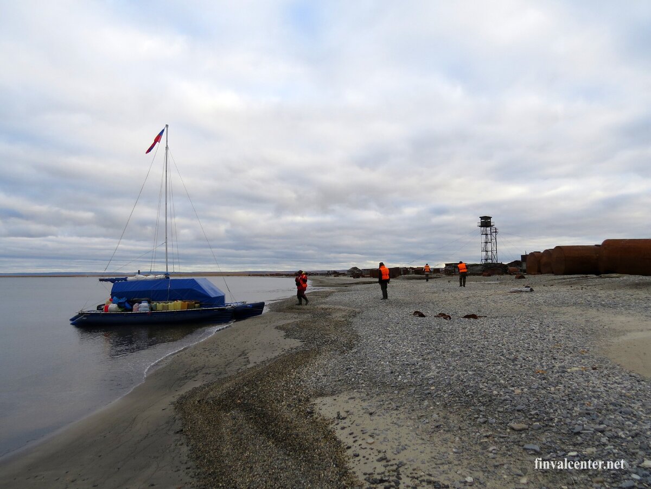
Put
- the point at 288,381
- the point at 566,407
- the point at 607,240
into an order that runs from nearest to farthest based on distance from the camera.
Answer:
the point at 566,407
the point at 288,381
the point at 607,240

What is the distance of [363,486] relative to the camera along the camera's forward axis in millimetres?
4375

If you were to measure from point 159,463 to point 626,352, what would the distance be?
30.2 ft

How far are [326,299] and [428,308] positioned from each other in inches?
531

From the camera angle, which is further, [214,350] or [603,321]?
[214,350]

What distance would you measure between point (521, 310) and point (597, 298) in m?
3.93

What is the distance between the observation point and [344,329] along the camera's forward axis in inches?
581

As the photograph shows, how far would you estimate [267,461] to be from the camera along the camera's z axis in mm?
5297

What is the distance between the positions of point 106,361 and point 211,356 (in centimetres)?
484

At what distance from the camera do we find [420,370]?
7.88 meters

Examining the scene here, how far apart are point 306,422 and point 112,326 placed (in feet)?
73.9

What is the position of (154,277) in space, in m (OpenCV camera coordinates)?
(-11.58, 2.26, 25.56)

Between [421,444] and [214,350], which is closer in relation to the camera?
[421,444]

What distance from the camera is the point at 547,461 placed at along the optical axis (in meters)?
4.32

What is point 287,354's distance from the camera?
11.6 metres

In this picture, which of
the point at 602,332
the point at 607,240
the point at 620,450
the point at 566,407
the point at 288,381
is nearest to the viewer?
the point at 620,450

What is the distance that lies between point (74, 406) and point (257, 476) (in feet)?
24.3

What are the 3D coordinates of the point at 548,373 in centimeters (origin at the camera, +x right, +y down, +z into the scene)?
(408, 235, 690)

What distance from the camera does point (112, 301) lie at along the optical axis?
81.5 feet

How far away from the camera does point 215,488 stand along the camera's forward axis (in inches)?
192

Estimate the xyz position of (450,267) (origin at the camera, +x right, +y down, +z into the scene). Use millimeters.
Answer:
(23097, 4259, 69812)

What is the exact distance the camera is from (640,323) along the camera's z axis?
10562 millimetres

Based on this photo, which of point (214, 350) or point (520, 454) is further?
point (214, 350)
